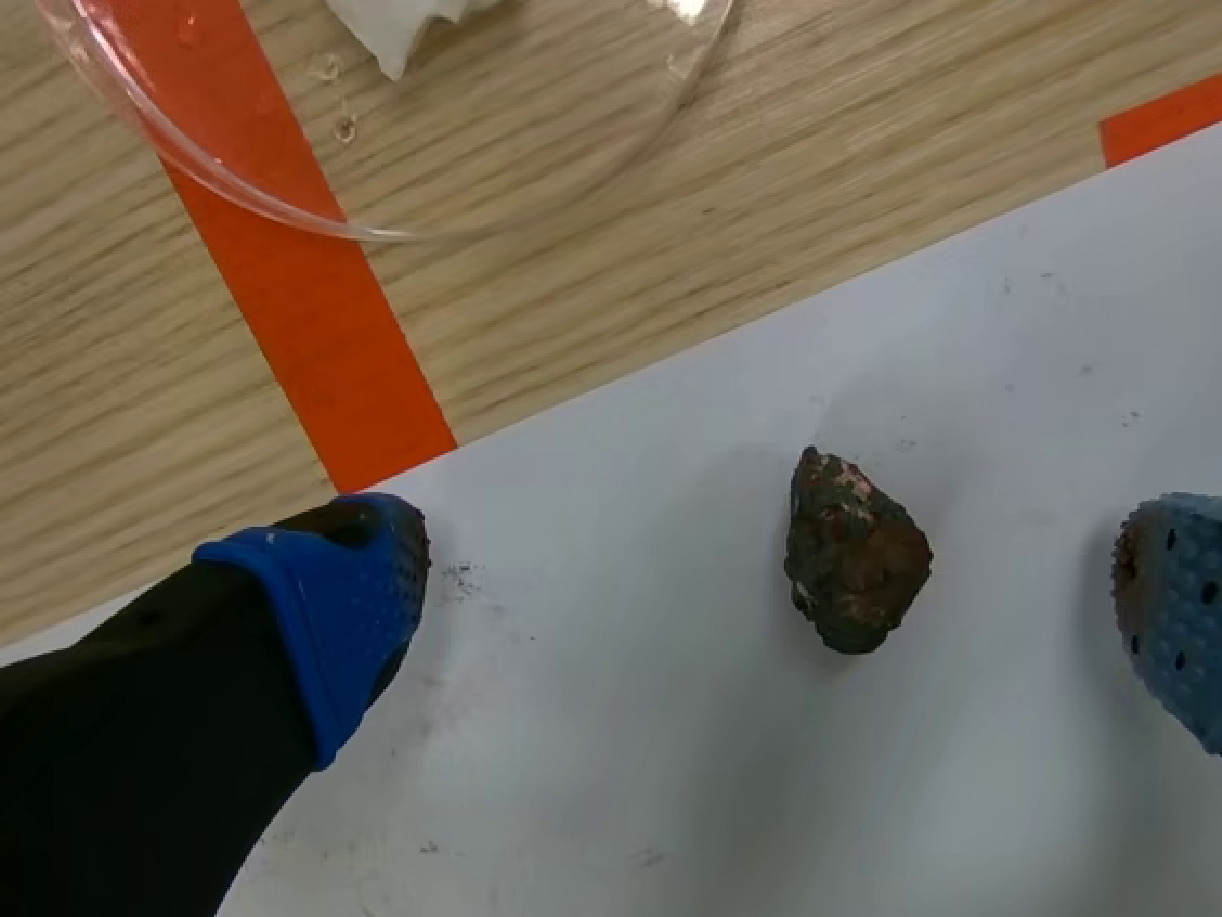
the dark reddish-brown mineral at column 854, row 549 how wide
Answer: About 2.0 centimetres across.
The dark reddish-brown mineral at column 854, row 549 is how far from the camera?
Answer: 10.7 centimetres.
